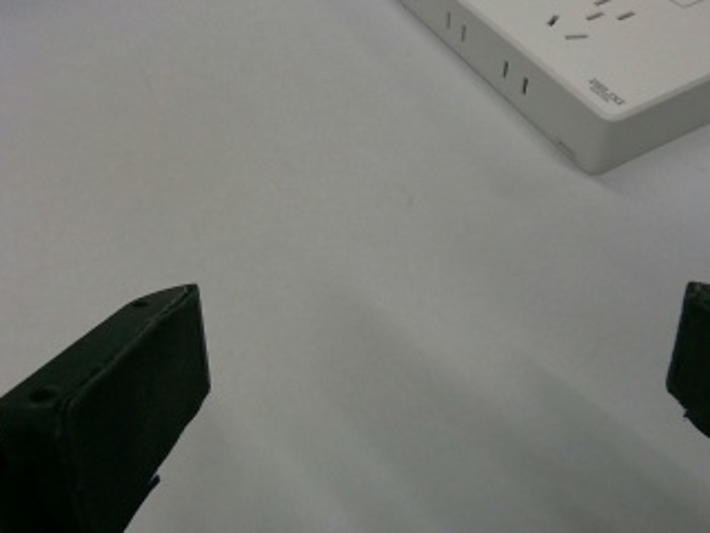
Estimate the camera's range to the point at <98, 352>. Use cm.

7.0 cm

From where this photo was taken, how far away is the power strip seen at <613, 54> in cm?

16.3 cm

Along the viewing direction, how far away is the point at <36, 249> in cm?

18.7 cm

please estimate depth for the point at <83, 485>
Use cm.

6.2 cm

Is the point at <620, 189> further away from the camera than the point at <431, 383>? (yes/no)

Yes

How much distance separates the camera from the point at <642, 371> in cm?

12.5 cm

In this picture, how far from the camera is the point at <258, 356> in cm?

14.7 cm

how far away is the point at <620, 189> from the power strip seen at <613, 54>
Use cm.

4.9 cm

